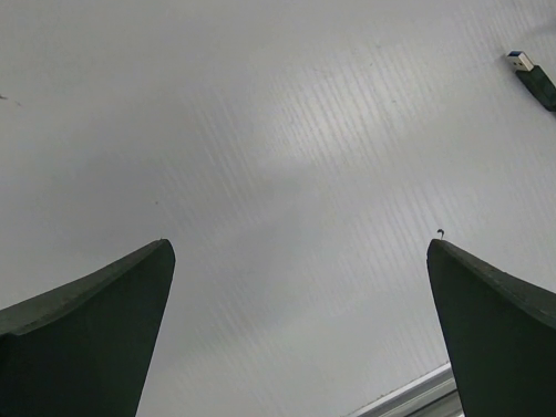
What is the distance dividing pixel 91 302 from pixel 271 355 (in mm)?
198

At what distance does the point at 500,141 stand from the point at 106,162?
0.782ft

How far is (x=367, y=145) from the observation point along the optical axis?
0.260 meters

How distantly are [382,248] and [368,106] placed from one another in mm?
88

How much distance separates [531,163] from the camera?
270mm

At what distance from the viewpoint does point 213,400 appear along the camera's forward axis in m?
0.279

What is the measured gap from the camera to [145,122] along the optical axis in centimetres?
24.8

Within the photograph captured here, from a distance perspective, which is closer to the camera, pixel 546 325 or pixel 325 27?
pixel 546 325

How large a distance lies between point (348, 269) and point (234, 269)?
71 millimetres

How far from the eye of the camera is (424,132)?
0.857 feet

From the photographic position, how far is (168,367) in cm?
27.3

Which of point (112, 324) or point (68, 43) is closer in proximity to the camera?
point (112, 324)

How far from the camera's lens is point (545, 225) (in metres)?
0.278

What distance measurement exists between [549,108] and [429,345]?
172 mm

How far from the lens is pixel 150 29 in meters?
0.241

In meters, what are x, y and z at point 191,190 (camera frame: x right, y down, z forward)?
(-0.050, -0.010, 0.256)

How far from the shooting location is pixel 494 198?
0.892 feet

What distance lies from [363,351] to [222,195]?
5.38 inches

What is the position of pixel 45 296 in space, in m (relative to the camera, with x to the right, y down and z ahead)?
(-0.051, 0.020, 0.099)

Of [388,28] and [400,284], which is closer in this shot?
[388,28]

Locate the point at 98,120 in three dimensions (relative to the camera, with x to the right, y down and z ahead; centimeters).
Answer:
(-10.0, -4.9, 24.6)

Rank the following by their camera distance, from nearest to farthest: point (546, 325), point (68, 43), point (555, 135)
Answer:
point (546, 325) < point (68, 43) < point (555, 135)

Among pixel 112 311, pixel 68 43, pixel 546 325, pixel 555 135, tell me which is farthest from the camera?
pixel 555 135
